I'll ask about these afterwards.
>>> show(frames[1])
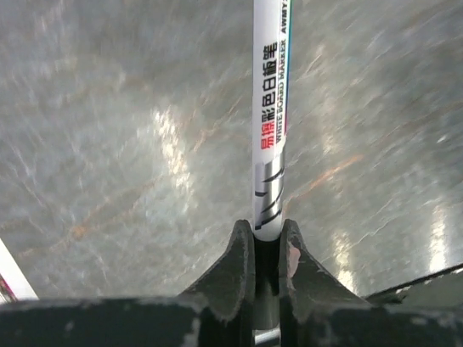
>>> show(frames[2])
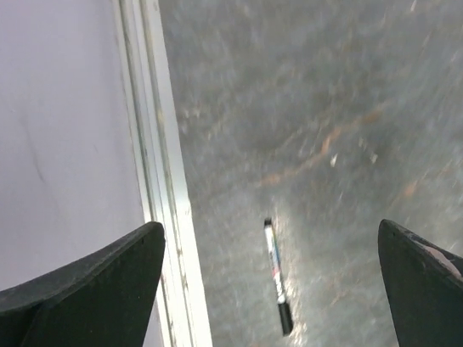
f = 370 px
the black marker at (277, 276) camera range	44.7 centimeters
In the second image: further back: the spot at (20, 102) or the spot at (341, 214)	the spot at (341, 214)
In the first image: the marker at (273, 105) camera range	10.2 centimeters
